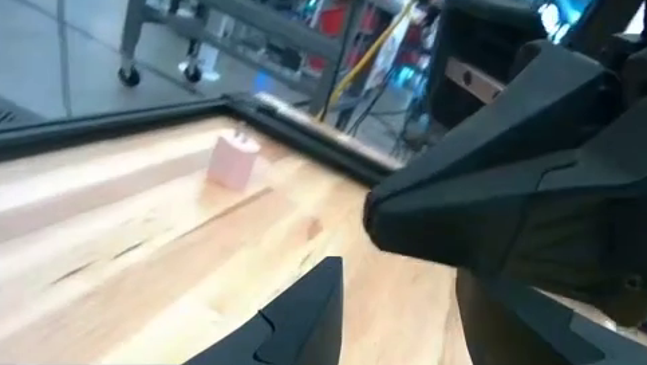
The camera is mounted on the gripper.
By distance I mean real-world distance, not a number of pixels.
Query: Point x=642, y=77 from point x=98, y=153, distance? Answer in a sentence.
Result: As the crow flies, point x=642, y=77 to point x=98, y=153 is 41.3 cm.
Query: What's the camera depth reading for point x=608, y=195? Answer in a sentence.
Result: Point x=608, y=195 is at a depth of 9.5 cm.
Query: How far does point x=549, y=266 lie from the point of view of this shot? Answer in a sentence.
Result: The estimated depth of point x=549, y=266 from the camera is 10.4 cm.
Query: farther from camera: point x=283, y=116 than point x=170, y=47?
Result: No.
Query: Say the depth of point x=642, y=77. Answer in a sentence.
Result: The camera depth at point x=642, y=77 is 11.5 cm.
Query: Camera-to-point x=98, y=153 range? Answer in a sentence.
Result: The depth of point x=98, y=153 is 40.8 cm.
